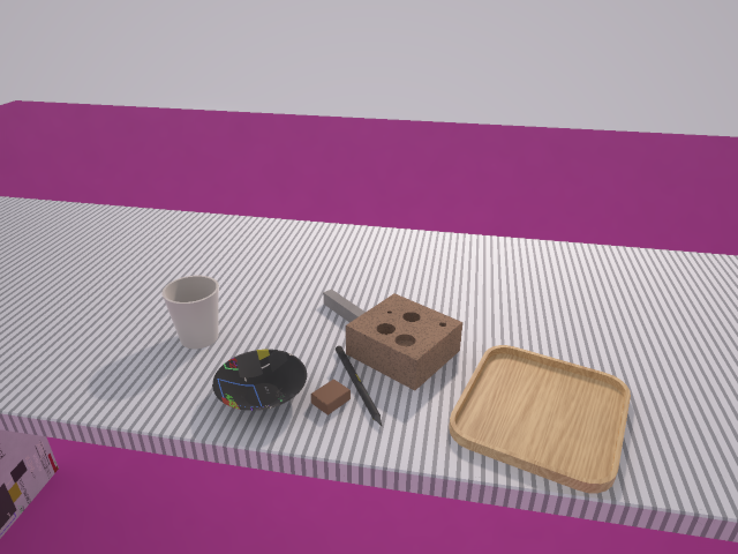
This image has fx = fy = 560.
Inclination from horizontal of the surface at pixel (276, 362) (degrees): 39
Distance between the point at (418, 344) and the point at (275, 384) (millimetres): 173
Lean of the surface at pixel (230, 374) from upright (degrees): 51
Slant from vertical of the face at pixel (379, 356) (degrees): 0
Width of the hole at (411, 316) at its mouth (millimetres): 22
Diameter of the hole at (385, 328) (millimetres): 23
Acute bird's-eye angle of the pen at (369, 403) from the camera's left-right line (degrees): 69
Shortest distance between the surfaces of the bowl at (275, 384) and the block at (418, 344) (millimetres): 68
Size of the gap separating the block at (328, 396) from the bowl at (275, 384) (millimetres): 13
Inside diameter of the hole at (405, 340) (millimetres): 25
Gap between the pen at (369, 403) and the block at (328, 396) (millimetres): 11
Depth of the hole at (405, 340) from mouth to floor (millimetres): 9
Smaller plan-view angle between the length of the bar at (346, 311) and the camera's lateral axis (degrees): 50
